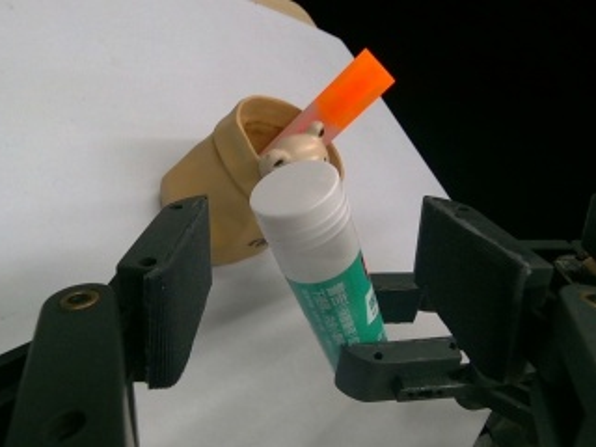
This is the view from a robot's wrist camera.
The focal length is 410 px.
Q1. Which is nearer to us in this shot, the stick at x=319, y=280 or the orange strip at x=349, y=90? Format: JSON
A1. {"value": "stick"}

Q2. Compute the depth of the tan bear-shaped holder at x=215, y=176 in camera coordinates. [m] Format: JSON
A2. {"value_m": 0.204}

Q3. I need the actual distance from the stick at x=319, y=280 to the orange strip at x=349, y=90, not the on-screen one. [m] Format: JSON
A3. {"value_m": 0.138}

Q4. Who's farther from the camera here, the point at x=30, y=21 or the point at x=250, y=233? Format: JSON
A4. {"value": "point at x=30, y=21"}

Q5. Give me the depth of the point at x=338, y=224. [m] Format: JSON
A5. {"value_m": 0.114}

